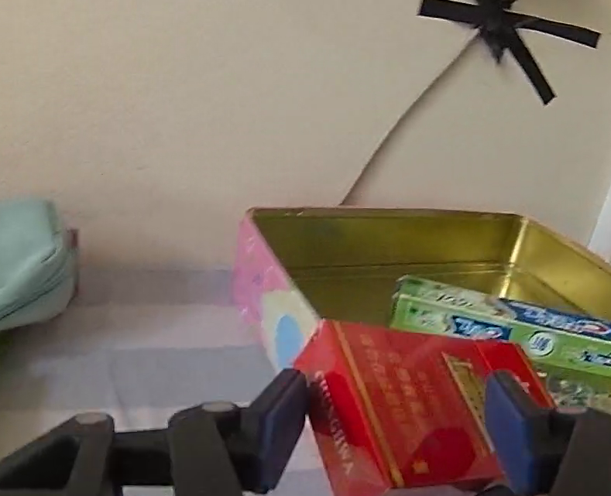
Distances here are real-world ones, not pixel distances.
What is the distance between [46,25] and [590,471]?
0.440m

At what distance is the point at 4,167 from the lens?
0.418m

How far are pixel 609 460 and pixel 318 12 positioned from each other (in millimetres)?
442

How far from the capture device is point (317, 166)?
0.518 metres

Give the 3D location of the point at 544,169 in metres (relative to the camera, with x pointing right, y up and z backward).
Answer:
(0.272, 0.092, -0.618)

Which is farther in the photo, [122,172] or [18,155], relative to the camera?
[122,172]

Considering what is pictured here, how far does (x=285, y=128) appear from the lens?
491mm

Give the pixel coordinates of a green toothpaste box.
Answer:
(511, 328)

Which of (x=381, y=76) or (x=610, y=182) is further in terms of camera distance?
(x=610, y=182)

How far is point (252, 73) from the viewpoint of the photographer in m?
0.458

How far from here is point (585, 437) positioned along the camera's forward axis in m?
0.083

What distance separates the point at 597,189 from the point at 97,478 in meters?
0.720

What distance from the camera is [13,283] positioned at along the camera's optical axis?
318 millimetres

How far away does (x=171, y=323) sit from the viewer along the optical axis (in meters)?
0.418

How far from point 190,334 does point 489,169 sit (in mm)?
361

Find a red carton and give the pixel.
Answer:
(410, 409)

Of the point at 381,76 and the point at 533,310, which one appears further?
the point at 381,76

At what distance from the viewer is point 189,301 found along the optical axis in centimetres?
45.3

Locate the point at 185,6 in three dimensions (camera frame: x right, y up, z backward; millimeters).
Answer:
(-97, 184, -414)
